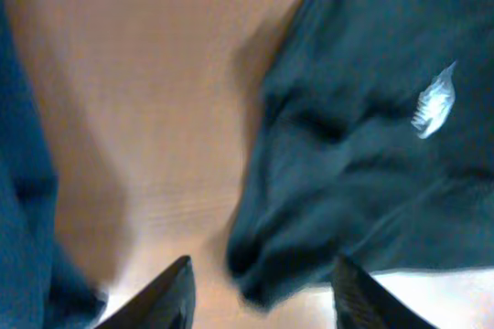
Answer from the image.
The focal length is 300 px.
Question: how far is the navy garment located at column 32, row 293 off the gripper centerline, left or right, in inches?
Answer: Left: 5.0 inches

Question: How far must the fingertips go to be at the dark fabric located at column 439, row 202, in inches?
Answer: 9.3 inches

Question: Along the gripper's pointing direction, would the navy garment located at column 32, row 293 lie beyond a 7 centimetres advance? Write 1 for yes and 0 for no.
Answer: 0

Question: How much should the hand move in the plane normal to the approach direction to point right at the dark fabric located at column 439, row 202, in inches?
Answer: Right: 6.2 inches, down: 3.0 inches

